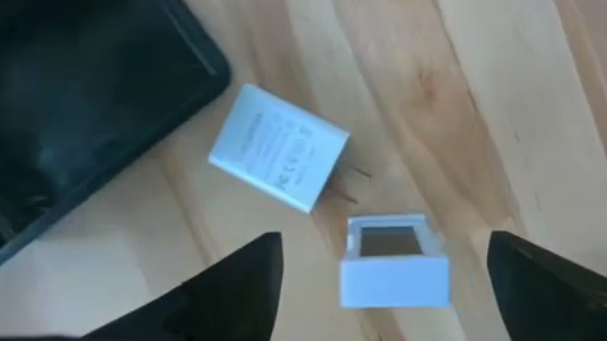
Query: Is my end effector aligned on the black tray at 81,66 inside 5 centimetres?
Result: no
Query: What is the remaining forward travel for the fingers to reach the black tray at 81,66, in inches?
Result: The black tray at 81,66: 3.5 inches.
